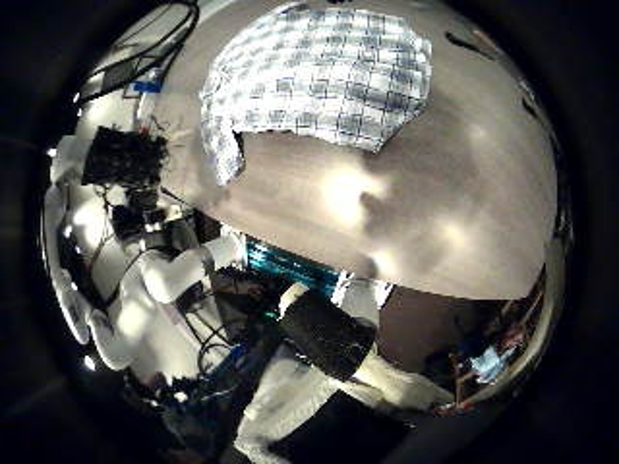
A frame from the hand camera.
real distance point (264,196) to point (207,161): 223 millimetres
viewer distance to point (207,161): 338 millimetres
depth of point (368,161): 204 millimetres
point (264,196) compared to point (356,111), nearer: Point (356,111)
viewer distance to point (296,250): 306 millimetres
